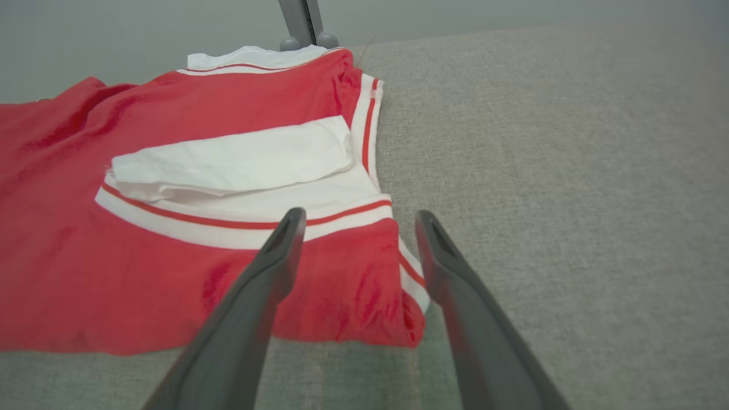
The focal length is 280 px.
Point (562, 247) lies at roughly 5.1 in from the camera.
In the depth comparison of point (334, 95) and point (387, 229), the closer one is point (387, 229).
Comparing point (611, 355) and point (423, 158), the more distant object is point (423, 158).
Point (387, 229) and point (611, 355) are 4.0 in apart.
Between point (126, 75) and point (334, 95), the distance is 25.3 in.
The z-distance from the camera to point (126, 75) is 22.4 in.
